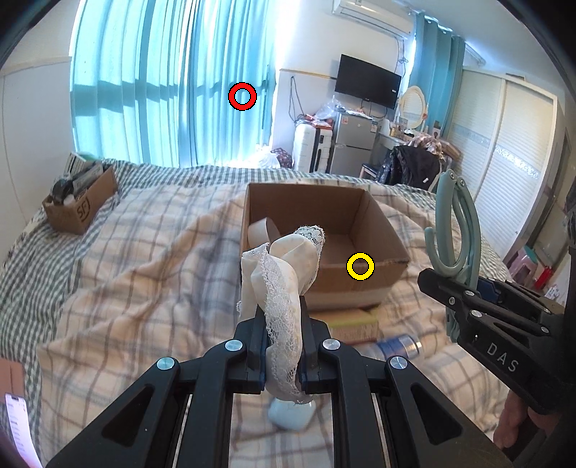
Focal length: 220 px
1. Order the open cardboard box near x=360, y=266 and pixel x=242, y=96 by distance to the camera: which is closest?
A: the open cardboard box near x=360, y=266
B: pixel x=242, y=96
A
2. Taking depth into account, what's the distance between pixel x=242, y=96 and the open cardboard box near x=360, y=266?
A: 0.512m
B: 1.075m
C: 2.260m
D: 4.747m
C
